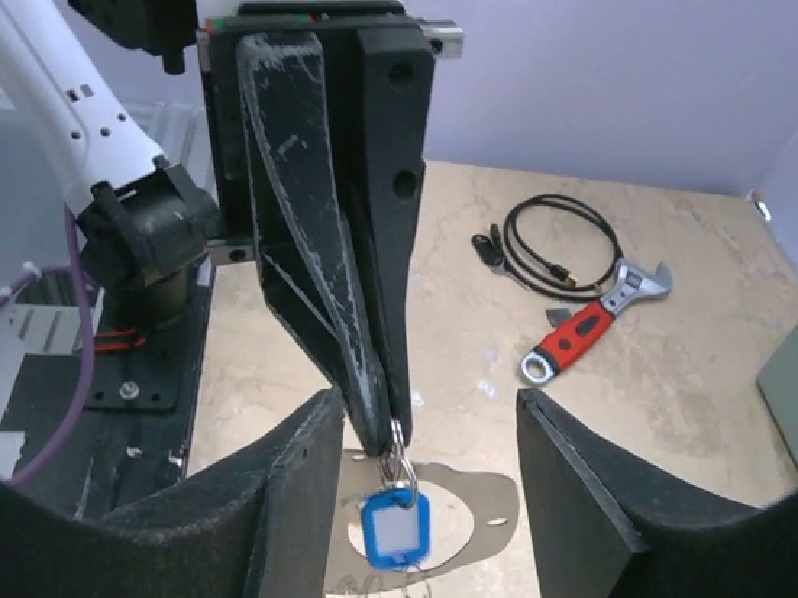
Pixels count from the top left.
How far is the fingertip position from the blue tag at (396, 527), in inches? From the fingertips, the distance to the blue tag at (396, 527) comes to 2.9 inches.
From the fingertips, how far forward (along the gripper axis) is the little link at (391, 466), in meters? Moving straight along its axis, the tool tip reaches the level of the little link at (391, 466) after 0.007 meters.
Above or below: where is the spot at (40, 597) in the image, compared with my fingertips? In the image, the spot at (40, 597) is below the fingertips.
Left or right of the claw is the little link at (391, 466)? Horizontally, the little link at (391, 466) is offset from the gripper to the left.
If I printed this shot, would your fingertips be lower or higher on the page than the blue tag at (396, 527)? The fingertips are higher in the shot.
